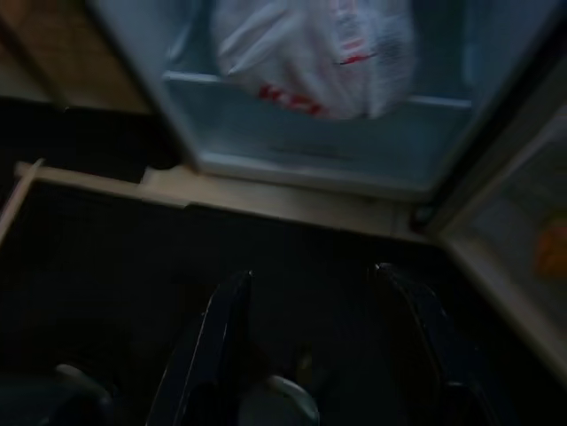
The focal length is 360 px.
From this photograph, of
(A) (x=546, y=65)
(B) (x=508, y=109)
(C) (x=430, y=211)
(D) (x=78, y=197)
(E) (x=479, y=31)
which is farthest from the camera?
(D) (x=78, y=197)

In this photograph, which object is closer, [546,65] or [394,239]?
[546,65]

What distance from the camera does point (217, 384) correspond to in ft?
0.224

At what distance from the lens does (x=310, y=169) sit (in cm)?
72.4

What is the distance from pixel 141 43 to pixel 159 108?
11.8 centimetres

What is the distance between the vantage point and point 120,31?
1.501 ft

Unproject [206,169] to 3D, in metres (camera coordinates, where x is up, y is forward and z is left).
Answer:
(0.088, 0.794, 0.166)

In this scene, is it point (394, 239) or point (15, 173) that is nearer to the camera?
point (394, 239)

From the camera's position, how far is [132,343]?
0.700m

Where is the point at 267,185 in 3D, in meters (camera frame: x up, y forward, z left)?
(0.053, 0.810, 0.031)

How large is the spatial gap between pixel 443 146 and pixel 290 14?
33.6 cm

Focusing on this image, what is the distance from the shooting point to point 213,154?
0.755m

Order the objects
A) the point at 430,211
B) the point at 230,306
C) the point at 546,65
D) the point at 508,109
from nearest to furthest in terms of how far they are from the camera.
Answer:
the point at 230,306
the point at 546,65
the point at 508,109
the point at 430,211

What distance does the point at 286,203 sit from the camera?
2.593ft

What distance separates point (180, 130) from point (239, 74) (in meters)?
0.272

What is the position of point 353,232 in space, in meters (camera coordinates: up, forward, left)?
(-0.049, 0.751, -0.151)

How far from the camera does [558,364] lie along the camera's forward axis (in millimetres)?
534

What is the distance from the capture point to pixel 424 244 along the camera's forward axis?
2.362 feet

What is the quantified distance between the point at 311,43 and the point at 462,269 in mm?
473

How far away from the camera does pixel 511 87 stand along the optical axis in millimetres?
405

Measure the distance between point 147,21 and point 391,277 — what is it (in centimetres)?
54.6

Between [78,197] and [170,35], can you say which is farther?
[78,197]

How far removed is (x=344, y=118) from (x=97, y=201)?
0.655 meters
